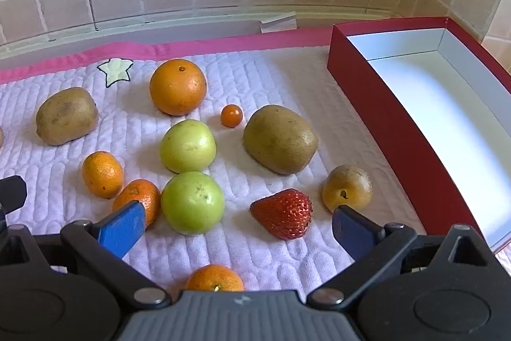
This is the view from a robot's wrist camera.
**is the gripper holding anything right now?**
No, it looks empty

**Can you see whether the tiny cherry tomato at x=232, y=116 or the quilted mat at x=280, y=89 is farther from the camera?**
quilted mat

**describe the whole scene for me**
Various fruits, including oranges, green apples, a strawberry and some brown potato- or kiwi-like items, are spread on a pale quilted cloth with a pink edge. An open box with red sides and a white inside sits on the right. A dark gripper with blue pads reaches in from the bottom, and there's a tiled wall at the back.

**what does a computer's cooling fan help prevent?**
Overheating

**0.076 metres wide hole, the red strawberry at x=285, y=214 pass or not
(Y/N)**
Y.

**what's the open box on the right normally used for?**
Storing or carrying things

